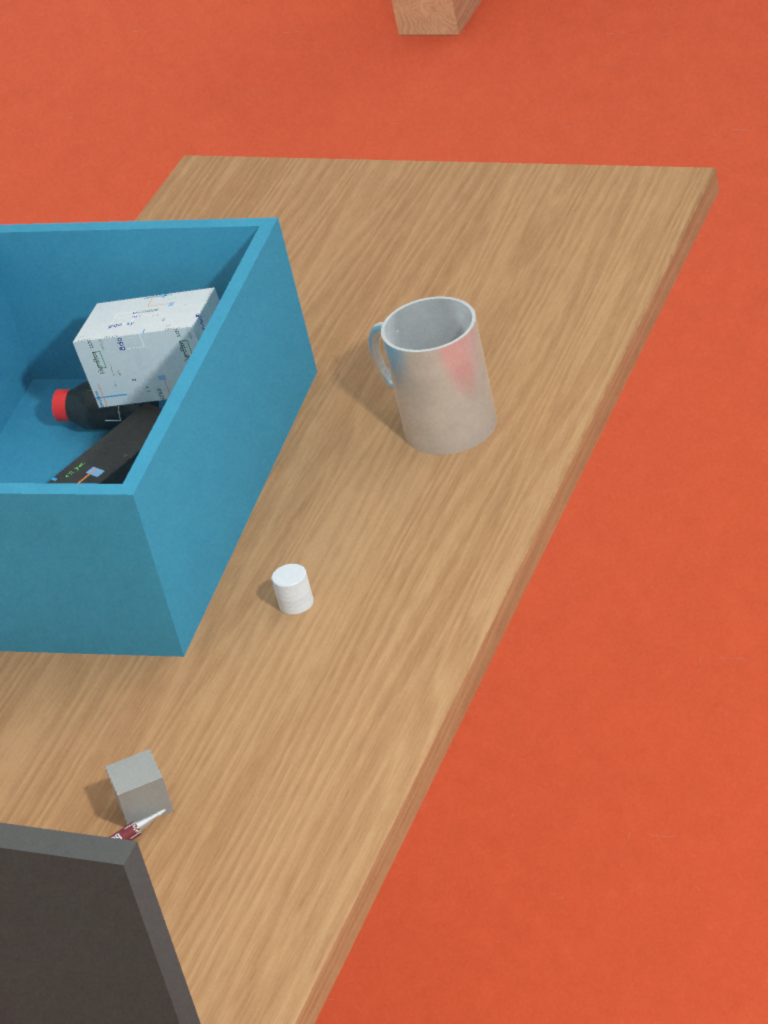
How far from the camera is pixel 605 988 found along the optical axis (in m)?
2.83

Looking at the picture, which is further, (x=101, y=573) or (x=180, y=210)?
(x=180, y=210)

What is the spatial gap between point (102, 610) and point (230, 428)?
20.8 cm

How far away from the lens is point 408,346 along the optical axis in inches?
93.65

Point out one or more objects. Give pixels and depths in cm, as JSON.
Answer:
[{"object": "cylinder", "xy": [292, 589], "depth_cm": 220.9}, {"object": "mug", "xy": [436, 374], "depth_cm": 231.0}]

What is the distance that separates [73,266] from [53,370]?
0.427 feet

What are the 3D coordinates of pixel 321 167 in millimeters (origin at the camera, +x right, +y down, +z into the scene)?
(-65, -360, 2806)

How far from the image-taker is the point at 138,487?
2119mm

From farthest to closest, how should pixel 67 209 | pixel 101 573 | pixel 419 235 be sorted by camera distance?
pixel 67 209 > pixel 419 235 > pixel 101 573

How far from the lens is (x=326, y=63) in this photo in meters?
4.61

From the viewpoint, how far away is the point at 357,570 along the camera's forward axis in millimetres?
2256

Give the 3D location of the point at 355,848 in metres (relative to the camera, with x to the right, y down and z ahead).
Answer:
(-0.021, 0.250, 1.993)

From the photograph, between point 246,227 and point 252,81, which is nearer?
point 246,227

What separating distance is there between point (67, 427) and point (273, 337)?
0.783 feet

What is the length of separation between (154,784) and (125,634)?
203 millimetres

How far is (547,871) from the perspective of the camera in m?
2.99

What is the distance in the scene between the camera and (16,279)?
251.1cm

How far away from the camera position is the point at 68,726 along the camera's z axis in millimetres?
2169
